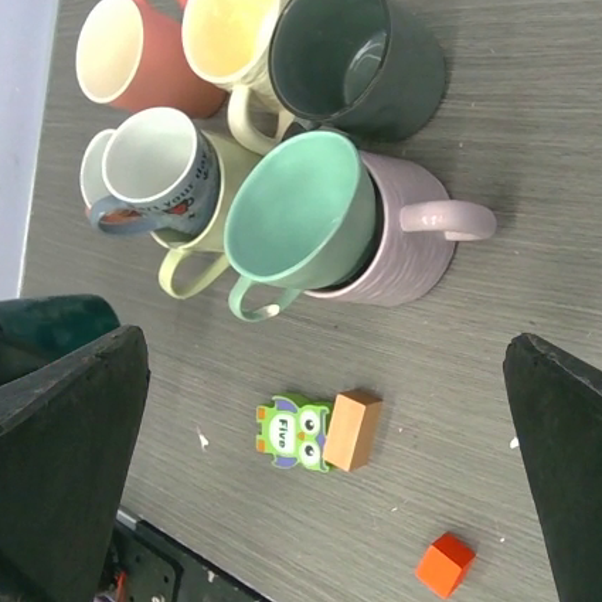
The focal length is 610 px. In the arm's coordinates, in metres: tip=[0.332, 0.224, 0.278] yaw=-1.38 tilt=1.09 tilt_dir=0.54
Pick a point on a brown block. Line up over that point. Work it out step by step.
Brown block: at (359, 407)
Where the gripper would land: (574, 341)
Error right in the picture ~ -0.140 m
Error up in the picture ~ -0.044 m
Picture right, in the arm's axes = (cos(yaw), sin(yaw)) = (cos(-1.38), sin(-1.38)) = (0.190, -0.982)
Picture up, in the arm's axes = (-sin(yaw), cos(yaw)) = (0.982, 0.190)
Move = error right * picture right + error up * picture up = -0.140 * (0.190, -0.982) + (-0.044) * (0.982, 0.190) = (-0.070, 0.129) m
Goal = tip + move = (0.332, 0.224) + (-0.070, 0.129) = (0.262, 0.353) m
Length of the move = sqrt((-0.070)**2 + 0.129**2) = 0.147 m
Already lined up (within 0.02 m)? 0.147 >= 0.02, so no
